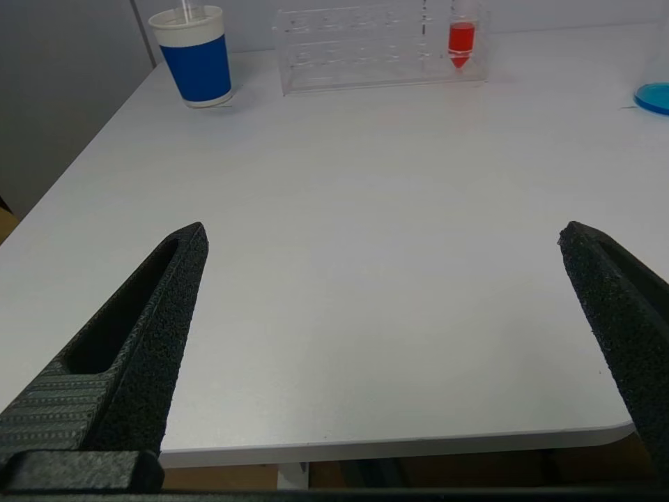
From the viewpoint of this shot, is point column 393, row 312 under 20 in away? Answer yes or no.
yes

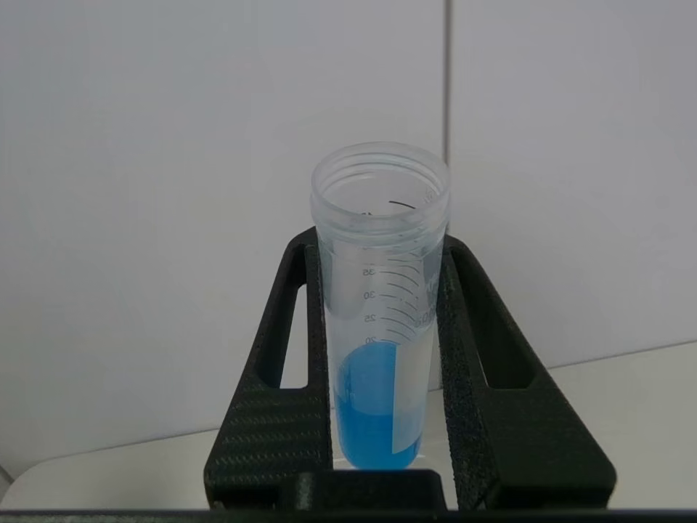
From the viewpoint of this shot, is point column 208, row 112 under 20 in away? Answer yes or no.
yes

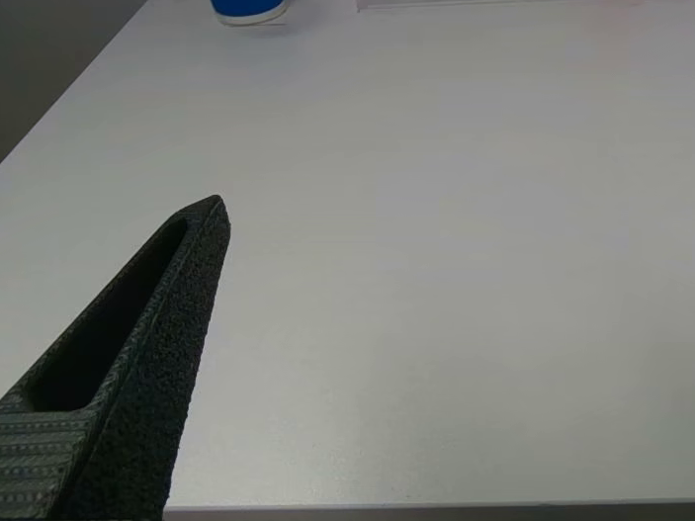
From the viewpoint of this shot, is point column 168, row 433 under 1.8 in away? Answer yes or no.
no

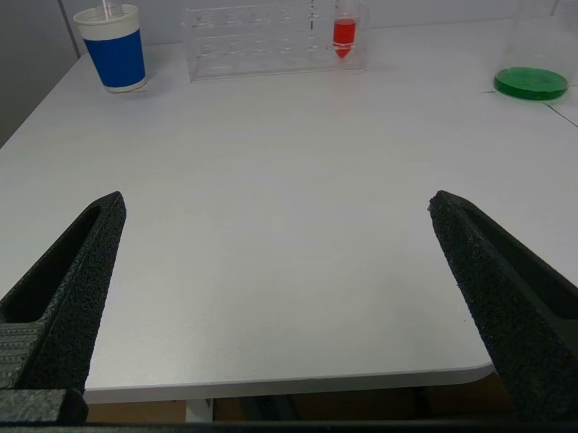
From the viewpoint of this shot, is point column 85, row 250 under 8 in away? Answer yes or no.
yes

